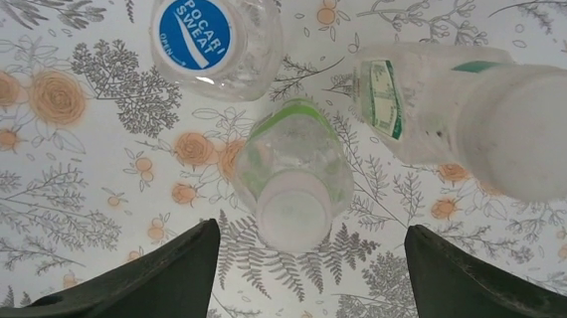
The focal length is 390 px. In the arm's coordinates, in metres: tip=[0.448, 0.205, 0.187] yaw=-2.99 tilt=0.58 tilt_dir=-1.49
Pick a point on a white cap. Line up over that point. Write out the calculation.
White cap: at (292, 205)
Where the gripper would land: (310, 216)
Error right in the picture: about -0.007 m
Error up in the picture: about 0.005 m
Picture right, in the arm's axes = (cos(yaw), sin(yaw)) = (cos(-2.99), sin(-2.99)) = (-0.989, -0.151)
Picture up, in the arm's axes = (-sin(yaw), cos(yaw)) = (0.151, -0.989)
Move = error right * picture right + error up * picture up = -0.007 * (-0.989, -0.151) + 0.005 * (0.151, -0.989) = (0.008, -0.004) m
New position = tip + move = (0.448, 0.205) + (0.008, -0.004) = (0.456, 0.201) m
Distance to move = sqrt(0.008^2 + (-0.004)^2) = 0.009 m
Lined up to begin with (within 0.02 m)? 0.009 < 0.02, so yes
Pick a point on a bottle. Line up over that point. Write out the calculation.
Bottle: at (216, 22)
Where the gripper would land: (310, 216)
Error right in the picture: about -0.033 m
Error up in the picture: about 0.074 m
Picture right, in the arm's axes = (cos(yaw), sin(yaw)) = (cos(-2.99), sin(-2.99)) = (-0.989, -0.151)
Picture up, in the arm's axes = (-sin(yaw), cos(yaw)) = (0.151, -0.989)
Move = error right * picture right + error up * picture up = -0.033 * (-0.989, -0.151) + 0.074 * (0.151, -0.989) = (0.044, -0.068) m
New position = tip + move = (0.448, 0.205) + (0.044, -0.068) = (0.492, 0.137) m
Distance to move = sqrt(0.044^2 + (-0.068)^2) = 0.081 m
Lined up to begin with (within 0.02 m)? 0.081 >= 0.02, so no
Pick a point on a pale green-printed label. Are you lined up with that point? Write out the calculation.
Pale green-printed label: at (381, 108)
Where the gripper would land: (310, 216)
Error right in the picture: about 0.041 m
Error up in the picture: about 0.036 m
Picture right, in the arm's axes = (cos(yaw), sin(yaw)) = (cos(-2.99), sin(-2.99)) = (-0.989, -0.151)
Picture up, in the arm's axes = (-sin(yaw), cos(yaw)) = (0.151, -0.989)
Move = error right * picture right + error up * picture up = 0.041 * (-0.989, -0.151) + 0.036 * (0.151, -0.989) = (-0.035, -0.042) m
New position = tip + move = (0.448, 0.205) + (-0.035, -0.042) = (0.413, 0.163) m
Distance to move = sqrt((-0.035)^2 + (-0.042)^2) = 0.055 m
Lined up (within 0.02 m)? 0.055 >= 0.02, so no
